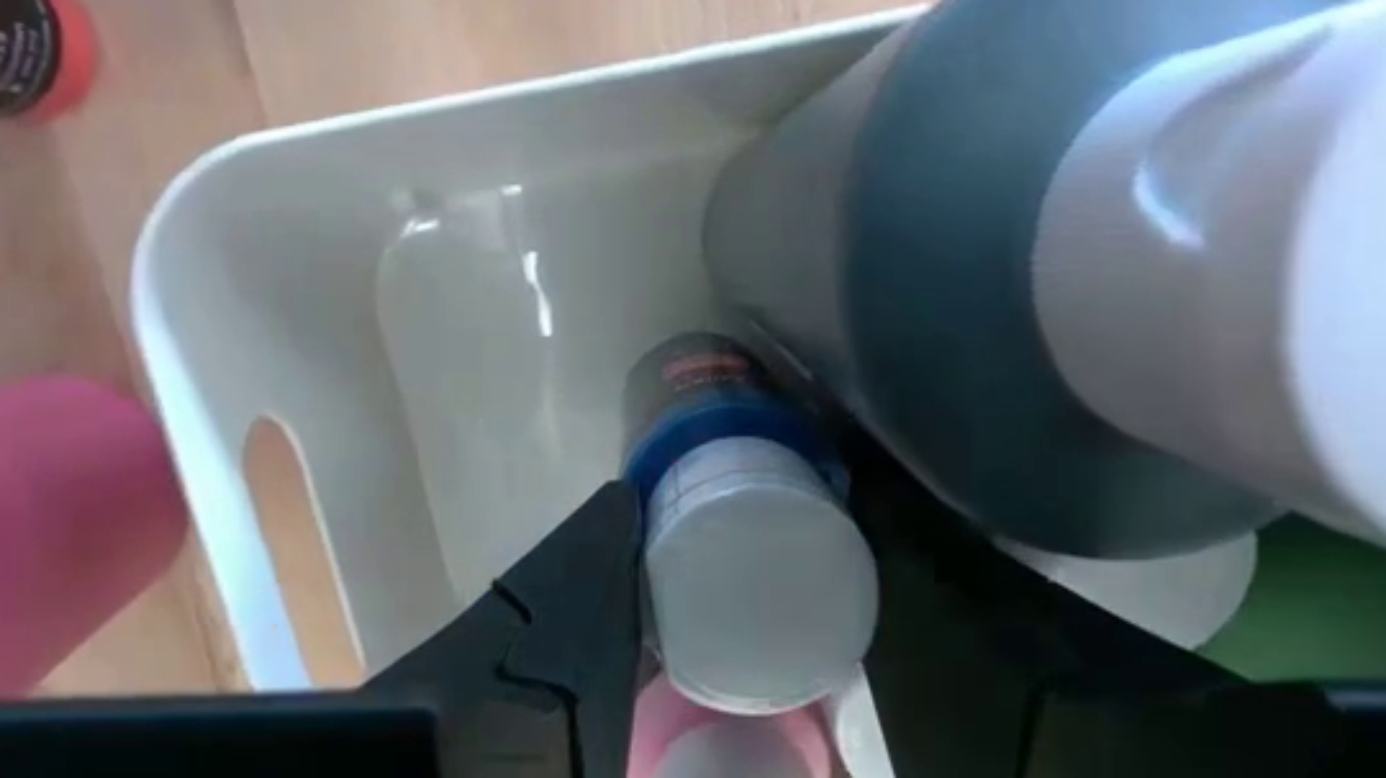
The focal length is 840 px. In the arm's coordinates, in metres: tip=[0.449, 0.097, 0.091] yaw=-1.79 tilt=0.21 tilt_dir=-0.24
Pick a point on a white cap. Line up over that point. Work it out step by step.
White cap: pixel (758, 566)
Where the gripper would land: (765, 522)
Offset right in the picture ≈ -0.003 m
Offset up in the picture ≈ 0.002 m
Picture right, in the arm's axes = (cos(yaw), sin(yaw)) = (cos(-1.79), sin(-1.79)) = (-0.217, -0.976)
Picture up, in the arm's axes = (-sin(yaw), cos(yaw)) = (0.976, -0.217)
Move = offset right · picture right + offset up · picture up = -0.003 · (-0.217, -0.976) + 0.002 · (0.976, -0.217) = (0.003, 0.002) m
Goal = tip + move = (0.449, 0.097) + (0.003, 0.002) = (0.452, 0.099) m
Length of the move = √(0.003² + 0.002²) = 0.004 m
Lined up before moving (within 0.02 m)? 0.004 < 0.02, so yes
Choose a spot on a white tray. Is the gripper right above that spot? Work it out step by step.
White tray: pixel (417, 263)
Where the gripper would land: (765, 522)
Offset right in the picture ≈ -0.072 m
Offset up in the picture ≈ 0.032 m
Picture right, in the arm's axes = (cos(yaw), sin(yaw)) = (cos(-1.79), sin(-1.79)) = (-0.217, -0.976)
Picture up, in the arm's axes = (-sin(yaw), cos(yaw)) = (0.976, -0.217)
Move = offset right · picture right + offset up · picture up = -0.072 · (-0.217, -0.976) + 0.032 · (0.976, -0.217) = (0.047, 0.063) m
Goal = tip + move = (0.449, 0.097) + (0.047, 0.063) = (0.496, 0.160) m
Length of the move = √(0.047² + 0.063²) = 0.079 m
Lined up (within 0.02 m)? 0.079 ≥ 0.02, so no
